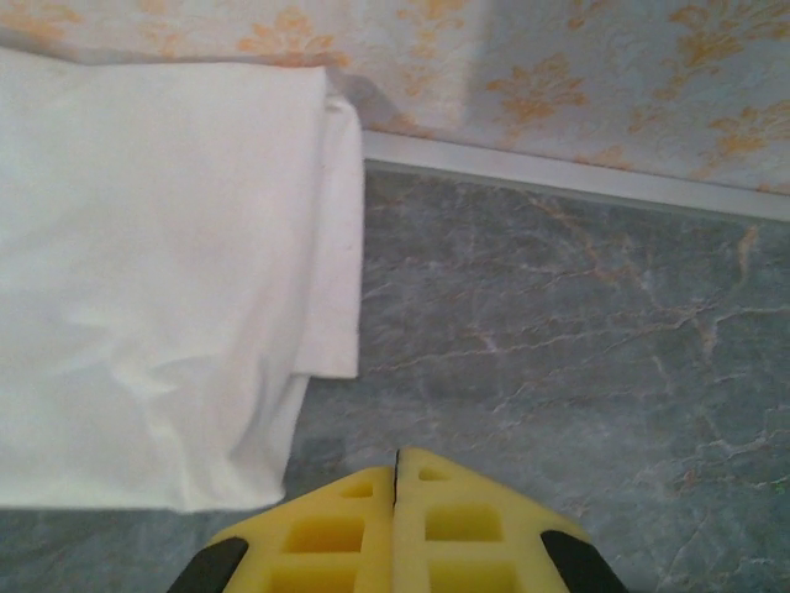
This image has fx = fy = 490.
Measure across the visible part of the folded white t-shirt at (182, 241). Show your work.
Actual span ~ 23.1 cm
Edges: (182, 66), (182, 510)
Span in the image = 510 - 66 = 444 px
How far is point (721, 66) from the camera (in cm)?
25.6
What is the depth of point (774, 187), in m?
0.346
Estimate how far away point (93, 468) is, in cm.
20.7
